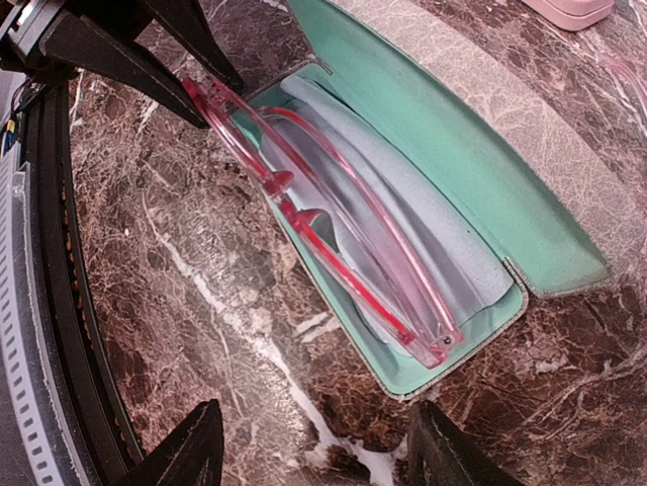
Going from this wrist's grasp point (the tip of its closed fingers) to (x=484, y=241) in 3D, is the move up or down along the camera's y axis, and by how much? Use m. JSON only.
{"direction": "up", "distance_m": 0.053}

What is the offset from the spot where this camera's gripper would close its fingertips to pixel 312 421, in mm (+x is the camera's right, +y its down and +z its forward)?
(-1, 24, 42)

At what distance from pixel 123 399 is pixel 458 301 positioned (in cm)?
17.6

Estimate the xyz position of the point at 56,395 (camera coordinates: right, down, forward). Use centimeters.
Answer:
(-16.9, 9.9, 16.9)

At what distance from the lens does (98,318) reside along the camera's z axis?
0.584 ft

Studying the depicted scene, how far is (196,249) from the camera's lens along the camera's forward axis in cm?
17.2

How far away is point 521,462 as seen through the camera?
108 mm

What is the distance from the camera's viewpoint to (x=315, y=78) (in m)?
0.168

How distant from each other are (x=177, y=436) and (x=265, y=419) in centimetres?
7.7

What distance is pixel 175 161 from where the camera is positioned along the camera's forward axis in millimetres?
194

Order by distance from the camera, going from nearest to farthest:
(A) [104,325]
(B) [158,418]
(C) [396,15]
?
(C) [396,15]
(B) [158,418]
(A) [104,325]

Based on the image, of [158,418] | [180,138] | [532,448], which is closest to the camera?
[532,448]

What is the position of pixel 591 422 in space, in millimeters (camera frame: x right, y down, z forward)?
(121, 78, 103)

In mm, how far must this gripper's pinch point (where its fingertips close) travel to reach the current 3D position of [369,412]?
47

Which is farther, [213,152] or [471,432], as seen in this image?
[213,152]

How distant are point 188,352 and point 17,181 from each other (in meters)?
0.260

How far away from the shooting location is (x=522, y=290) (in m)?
0.112

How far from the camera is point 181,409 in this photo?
0.493ft

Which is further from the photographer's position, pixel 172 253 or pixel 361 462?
pixel 172 253

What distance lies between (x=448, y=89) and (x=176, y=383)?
16.8cm

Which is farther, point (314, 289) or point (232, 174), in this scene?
point (232, 174)

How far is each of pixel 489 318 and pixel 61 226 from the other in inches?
10.74

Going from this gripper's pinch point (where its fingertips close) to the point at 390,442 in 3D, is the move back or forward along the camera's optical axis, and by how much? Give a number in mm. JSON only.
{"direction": "forward", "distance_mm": 31}

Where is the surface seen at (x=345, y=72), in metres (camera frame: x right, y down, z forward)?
(0.015, -0.081, 0.151)

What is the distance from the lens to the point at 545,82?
151 millimetres

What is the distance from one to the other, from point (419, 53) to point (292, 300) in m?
0.112

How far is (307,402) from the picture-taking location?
0.138 m
